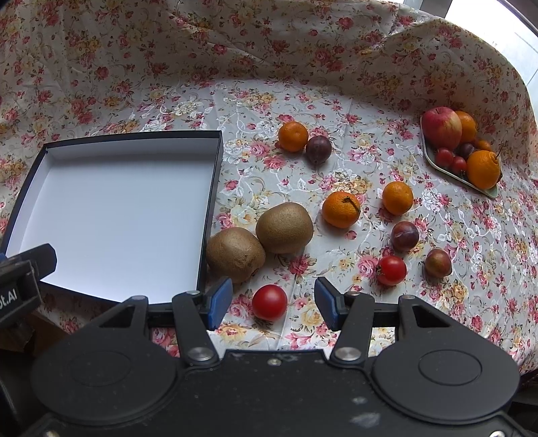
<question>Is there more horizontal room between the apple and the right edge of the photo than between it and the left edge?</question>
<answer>No</answer>
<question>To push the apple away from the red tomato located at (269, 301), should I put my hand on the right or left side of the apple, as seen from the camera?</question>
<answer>Left</answer>
